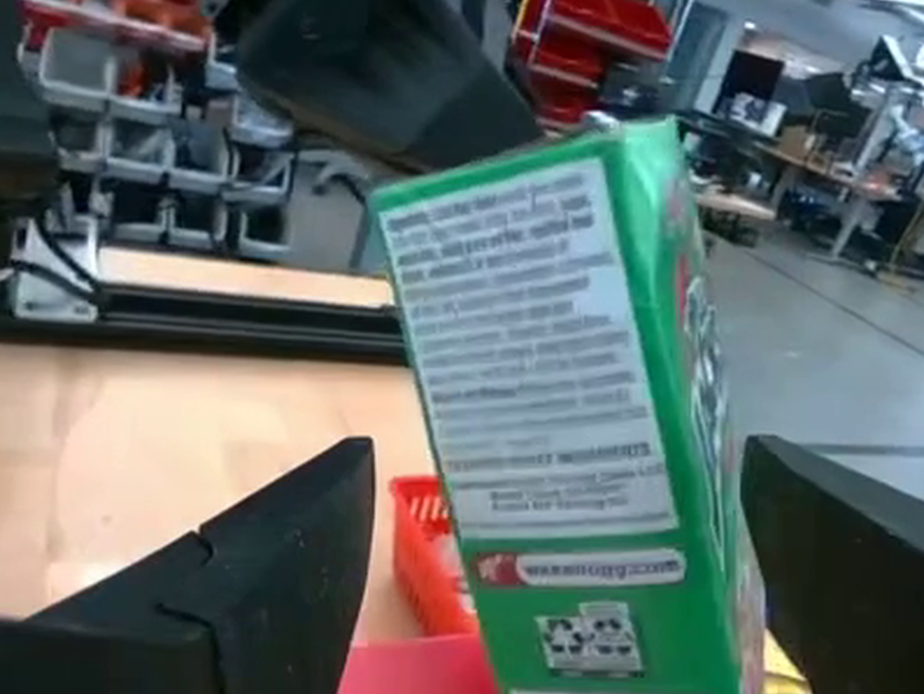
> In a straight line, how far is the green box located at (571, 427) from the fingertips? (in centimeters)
0.6 cm
